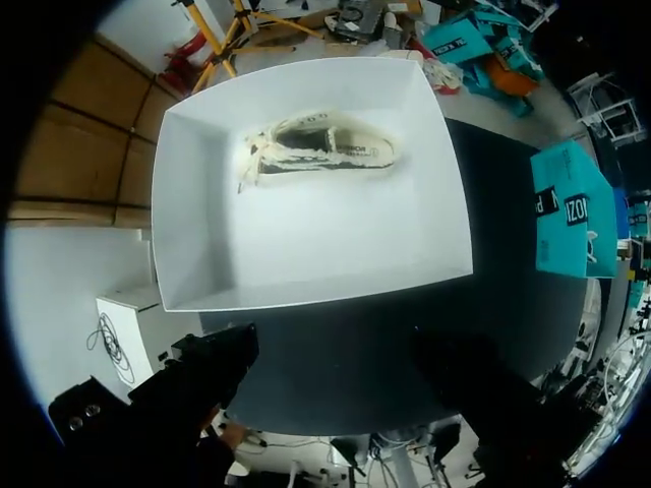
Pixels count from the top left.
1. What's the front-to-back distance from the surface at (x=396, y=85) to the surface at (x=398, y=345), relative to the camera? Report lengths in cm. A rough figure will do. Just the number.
9
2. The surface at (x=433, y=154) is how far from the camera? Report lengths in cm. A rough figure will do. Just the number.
25
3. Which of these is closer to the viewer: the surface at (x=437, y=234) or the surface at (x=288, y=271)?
surface at (x=437, y=234)
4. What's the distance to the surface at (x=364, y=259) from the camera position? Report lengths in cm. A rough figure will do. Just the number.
34
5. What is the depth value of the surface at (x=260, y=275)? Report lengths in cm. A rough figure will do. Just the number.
34
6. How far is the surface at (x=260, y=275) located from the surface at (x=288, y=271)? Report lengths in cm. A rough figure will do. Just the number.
5
